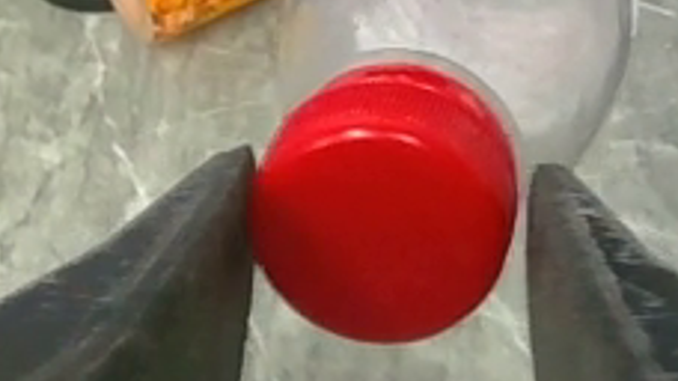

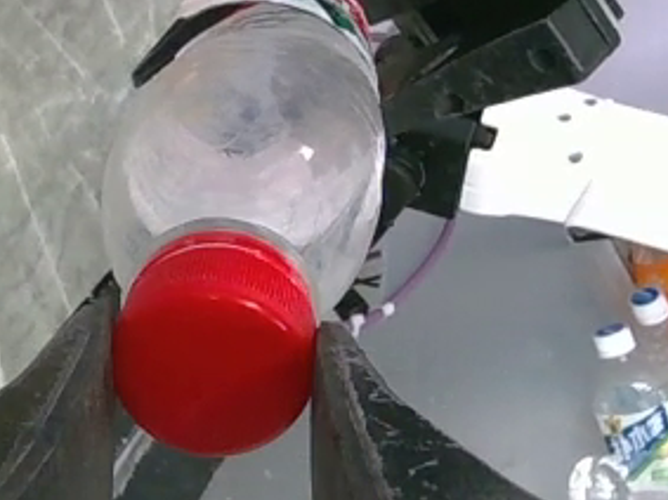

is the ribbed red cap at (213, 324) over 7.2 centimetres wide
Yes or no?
no
